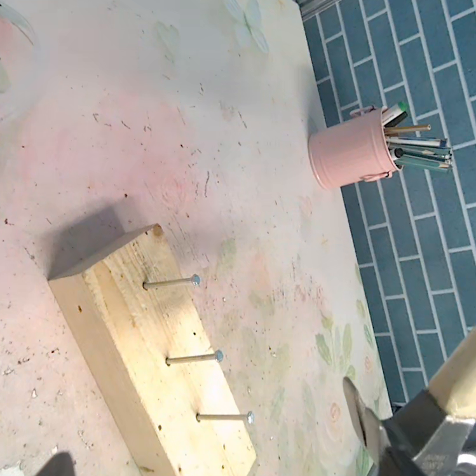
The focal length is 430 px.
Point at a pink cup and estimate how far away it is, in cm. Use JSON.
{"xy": [349, 150], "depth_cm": 63.0}
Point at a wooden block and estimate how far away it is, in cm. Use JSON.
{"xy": [133, 325], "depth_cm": 28.2}
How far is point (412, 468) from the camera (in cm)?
8.3
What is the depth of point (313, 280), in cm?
59.3
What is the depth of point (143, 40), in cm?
40.5
